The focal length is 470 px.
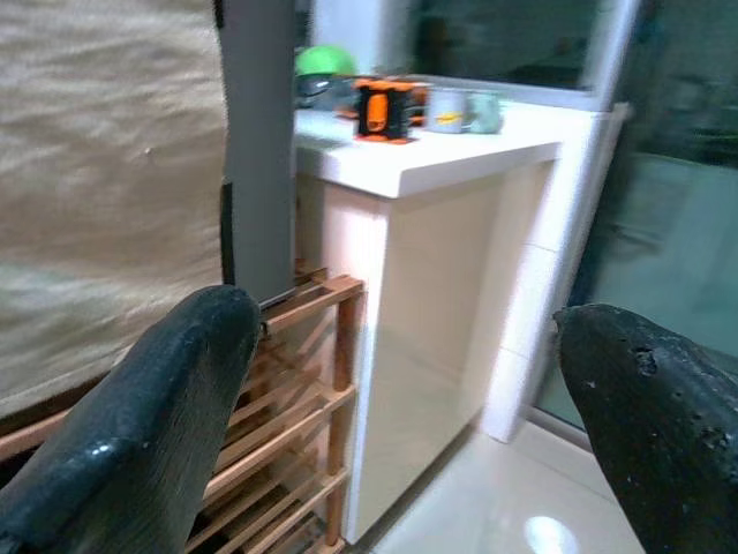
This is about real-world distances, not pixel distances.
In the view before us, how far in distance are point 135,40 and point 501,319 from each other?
88.7cm

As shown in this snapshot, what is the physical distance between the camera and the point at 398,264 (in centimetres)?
62.0

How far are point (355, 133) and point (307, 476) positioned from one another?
1.761ft

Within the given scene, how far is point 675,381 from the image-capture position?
6.7 cm

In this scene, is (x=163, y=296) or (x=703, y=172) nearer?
(x=163, y=296)

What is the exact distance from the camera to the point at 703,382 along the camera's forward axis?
6.5 cm

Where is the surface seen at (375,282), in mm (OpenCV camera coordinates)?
(6, 15, 608)

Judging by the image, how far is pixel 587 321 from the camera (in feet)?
0.290

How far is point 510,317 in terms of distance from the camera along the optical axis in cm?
104.5

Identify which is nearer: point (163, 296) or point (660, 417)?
point (660, 417)

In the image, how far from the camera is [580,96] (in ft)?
2.823

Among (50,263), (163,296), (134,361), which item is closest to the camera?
(134,361)

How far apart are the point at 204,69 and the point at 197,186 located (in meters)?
0.087

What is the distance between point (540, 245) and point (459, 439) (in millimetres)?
527

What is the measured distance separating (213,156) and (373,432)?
0.529 meters

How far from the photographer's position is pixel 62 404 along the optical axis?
347 mm

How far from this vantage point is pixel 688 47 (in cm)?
90.2

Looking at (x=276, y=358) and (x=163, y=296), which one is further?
(x=276, y=358)

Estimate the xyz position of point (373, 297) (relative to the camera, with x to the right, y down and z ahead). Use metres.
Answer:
(0.003, 0.035, 0.618)

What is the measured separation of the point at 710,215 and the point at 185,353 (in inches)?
44.25

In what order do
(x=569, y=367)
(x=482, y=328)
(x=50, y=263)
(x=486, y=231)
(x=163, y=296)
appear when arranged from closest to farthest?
1. (x=569, y=367)
2. (x=50, y=263)
3. (x=163, y=296)
4. (x=486, y=231)
5. (x=482, y=328)

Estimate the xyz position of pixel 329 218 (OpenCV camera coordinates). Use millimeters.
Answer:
(-54, -68, 615)

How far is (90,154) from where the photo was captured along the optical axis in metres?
0.302
